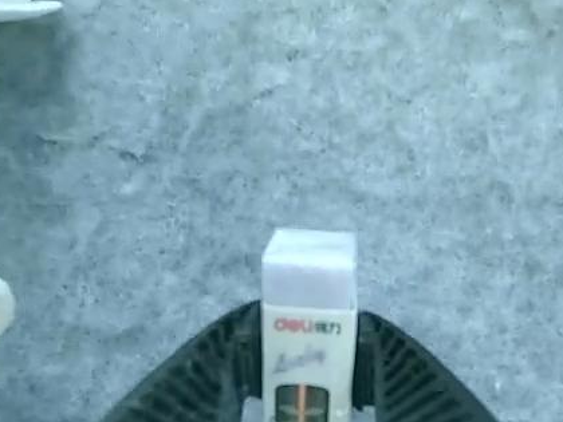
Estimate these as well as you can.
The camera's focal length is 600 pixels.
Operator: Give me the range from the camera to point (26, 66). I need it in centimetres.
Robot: Depth: 21.7 cm.
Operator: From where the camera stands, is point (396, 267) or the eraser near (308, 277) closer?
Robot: The eraser near (308, 277) is nearer.
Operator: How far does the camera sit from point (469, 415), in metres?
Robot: I'd say 0.091 m.
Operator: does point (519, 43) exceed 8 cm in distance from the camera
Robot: Yes.
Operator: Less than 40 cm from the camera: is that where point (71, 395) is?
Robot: Yes.
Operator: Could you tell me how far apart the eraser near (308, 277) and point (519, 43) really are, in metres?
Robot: Just about 0.117 m.
